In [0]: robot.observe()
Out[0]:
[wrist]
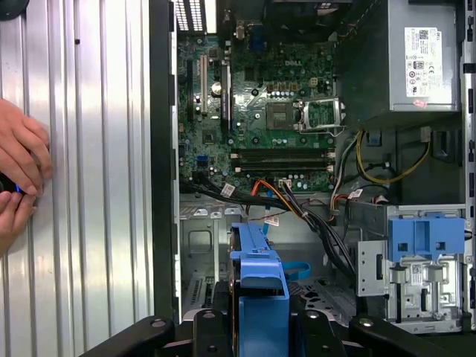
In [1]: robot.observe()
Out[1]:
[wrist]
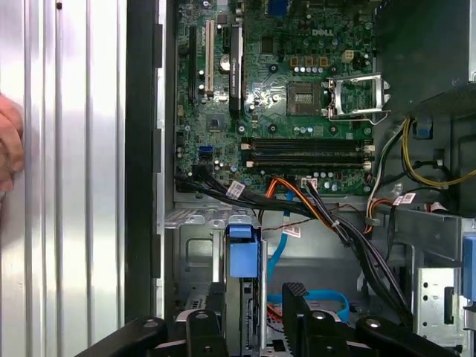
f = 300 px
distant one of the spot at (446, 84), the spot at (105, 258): spot at (105, 258)
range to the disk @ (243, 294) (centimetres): 23
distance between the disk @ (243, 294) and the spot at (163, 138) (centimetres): 13
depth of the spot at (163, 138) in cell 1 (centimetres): 21
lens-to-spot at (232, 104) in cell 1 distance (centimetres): 30
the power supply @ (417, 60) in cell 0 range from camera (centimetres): 33
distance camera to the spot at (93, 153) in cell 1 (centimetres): 38
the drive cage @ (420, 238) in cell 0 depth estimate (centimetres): 32
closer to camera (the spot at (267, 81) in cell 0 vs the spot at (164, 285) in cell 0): spot at (164, 285) in cell 0
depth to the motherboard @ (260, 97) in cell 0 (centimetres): 46
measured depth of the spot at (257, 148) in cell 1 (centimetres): 36
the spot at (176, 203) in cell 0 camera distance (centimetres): 30
